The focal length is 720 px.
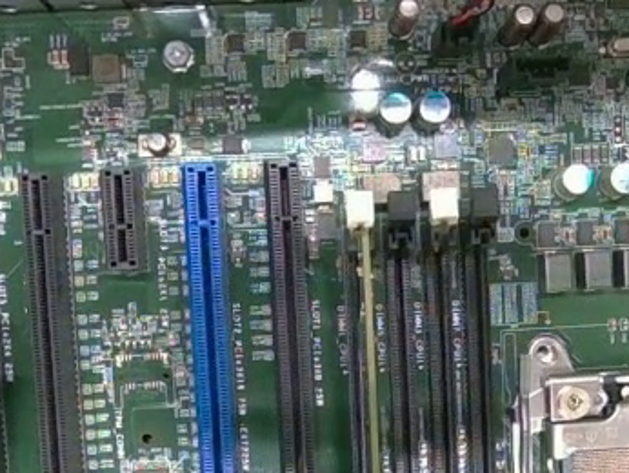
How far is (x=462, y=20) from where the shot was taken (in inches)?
6.86

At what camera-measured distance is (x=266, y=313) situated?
188 millimetres

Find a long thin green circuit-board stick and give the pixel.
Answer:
[369,357]

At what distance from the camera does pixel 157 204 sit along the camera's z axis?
7.46 inches

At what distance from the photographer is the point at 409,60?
0.19m

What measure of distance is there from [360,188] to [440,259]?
0.03 m

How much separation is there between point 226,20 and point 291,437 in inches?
4.34

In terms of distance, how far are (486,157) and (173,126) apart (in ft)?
0.27

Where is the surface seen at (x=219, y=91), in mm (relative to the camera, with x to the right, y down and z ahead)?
(-25, -37, 192)

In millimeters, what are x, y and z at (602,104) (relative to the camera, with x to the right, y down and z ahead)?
(77, -35, 192)

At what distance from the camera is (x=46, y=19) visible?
19.3 centimetres

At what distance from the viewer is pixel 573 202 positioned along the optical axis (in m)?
0.19

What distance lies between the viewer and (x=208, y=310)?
0.18 m

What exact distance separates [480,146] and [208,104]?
7.2 cm

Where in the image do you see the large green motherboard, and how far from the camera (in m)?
(119, 84), 0.192 m

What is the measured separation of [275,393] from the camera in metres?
0.19
